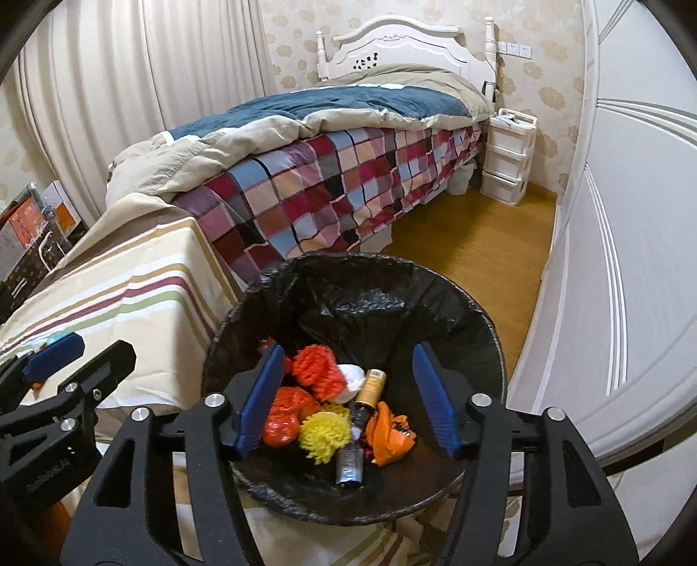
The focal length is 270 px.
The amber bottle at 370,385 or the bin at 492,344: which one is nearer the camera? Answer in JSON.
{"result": "bin"}
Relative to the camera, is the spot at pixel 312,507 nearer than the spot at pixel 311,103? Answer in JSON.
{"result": true}
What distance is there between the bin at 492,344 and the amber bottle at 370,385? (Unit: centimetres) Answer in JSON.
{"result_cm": 14}
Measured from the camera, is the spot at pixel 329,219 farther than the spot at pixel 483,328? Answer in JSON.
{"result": true}
